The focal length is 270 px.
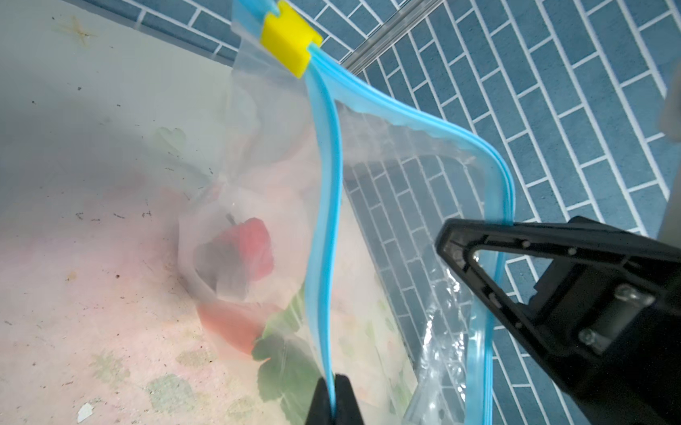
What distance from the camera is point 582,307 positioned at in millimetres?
116

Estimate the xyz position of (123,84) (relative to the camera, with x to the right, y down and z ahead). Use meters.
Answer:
(-0.268, -0.147, 0.336)

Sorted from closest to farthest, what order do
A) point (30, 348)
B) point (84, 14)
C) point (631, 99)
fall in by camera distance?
point (30, 348) → point (84, 14) → point (631, 99)

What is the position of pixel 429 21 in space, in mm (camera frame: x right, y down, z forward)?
(191, -385, 622)

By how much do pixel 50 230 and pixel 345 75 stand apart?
11.76 inches

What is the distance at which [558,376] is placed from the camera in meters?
0.115

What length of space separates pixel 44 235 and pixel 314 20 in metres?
0.526

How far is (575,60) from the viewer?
502mm

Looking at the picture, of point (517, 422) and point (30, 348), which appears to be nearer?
point (30, 348)

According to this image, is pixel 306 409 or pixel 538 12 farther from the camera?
pixel 538 12

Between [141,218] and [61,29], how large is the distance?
21.7 cm

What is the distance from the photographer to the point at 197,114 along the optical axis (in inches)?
16.06

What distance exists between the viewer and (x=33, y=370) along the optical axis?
19.2cm

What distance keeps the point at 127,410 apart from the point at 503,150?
68.2 cm

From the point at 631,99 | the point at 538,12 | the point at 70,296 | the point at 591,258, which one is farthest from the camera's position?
the point at 538,12

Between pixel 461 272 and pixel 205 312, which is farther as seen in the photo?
pixel 205 312

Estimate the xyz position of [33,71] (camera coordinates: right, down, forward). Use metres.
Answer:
(-0.305, -0.132, 0.269)

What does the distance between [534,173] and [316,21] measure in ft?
1.660

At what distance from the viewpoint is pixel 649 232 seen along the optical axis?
472mm

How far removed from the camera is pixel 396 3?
60.3 centimetres

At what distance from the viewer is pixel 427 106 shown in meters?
0.640

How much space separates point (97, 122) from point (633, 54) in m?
0.767

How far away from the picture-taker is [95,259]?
248 mm
